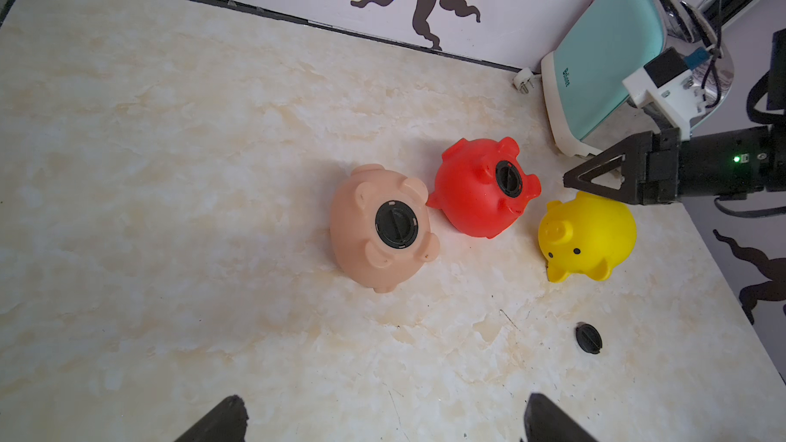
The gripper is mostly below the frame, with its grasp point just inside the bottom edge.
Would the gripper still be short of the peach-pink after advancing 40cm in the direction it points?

No.

